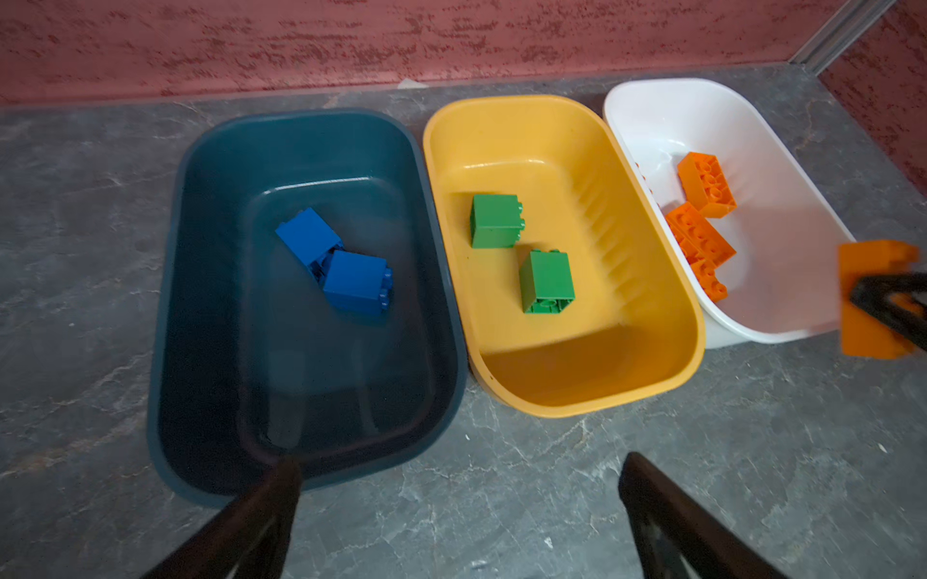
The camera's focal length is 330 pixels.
(1) To turn away from the white plastic tub located at (671, 117), should the wrist camera pan left or right?
Solution: Left
(2) If the camera swivels sideways, in which direction, left or right, does the white plastic tub located at (671, 117) get centred before it is lost?
Solution: Right
(3) If this image were projected onto a see-through screen, is the dark teal tub located at (278, 375) on the left or right for viewers on the projector's side?
Solution: Left
